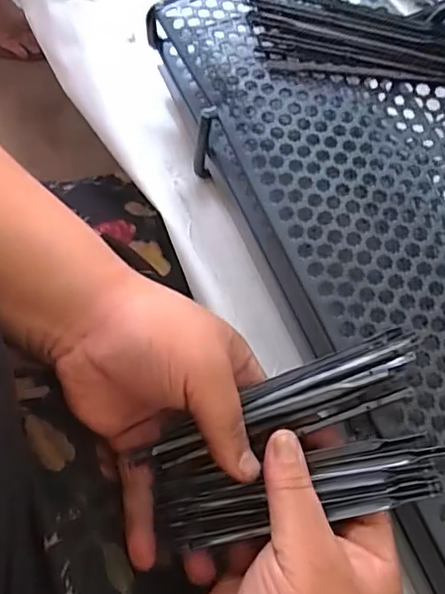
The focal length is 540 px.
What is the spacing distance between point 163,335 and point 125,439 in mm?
70

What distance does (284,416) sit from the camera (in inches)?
10.57

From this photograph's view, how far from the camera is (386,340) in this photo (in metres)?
0.274

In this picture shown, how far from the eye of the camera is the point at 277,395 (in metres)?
0.273

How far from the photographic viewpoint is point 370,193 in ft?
0.993

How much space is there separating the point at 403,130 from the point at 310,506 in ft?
0.712

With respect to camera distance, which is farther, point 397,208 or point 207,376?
point 397,208

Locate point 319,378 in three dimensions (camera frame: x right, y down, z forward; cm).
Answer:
(4.9, 4.0, 27.3)

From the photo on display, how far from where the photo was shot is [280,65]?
326 millimetres

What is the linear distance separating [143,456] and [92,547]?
1.80 inches

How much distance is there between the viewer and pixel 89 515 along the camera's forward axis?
26.3 centimetres

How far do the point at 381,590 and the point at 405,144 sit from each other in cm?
23.1

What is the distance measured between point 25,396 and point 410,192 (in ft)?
0.766

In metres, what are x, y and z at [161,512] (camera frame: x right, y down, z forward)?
(-0.030, 0.106, 0.272)

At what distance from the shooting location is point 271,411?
269 millimetres

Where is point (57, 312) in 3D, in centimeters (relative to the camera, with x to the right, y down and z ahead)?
(-7.7, 0.7, 25.4)

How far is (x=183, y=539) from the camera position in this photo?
0.267 m

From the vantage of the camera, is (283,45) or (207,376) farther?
(283,45)

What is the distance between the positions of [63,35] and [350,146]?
0.920ft

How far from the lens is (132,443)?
0.280m
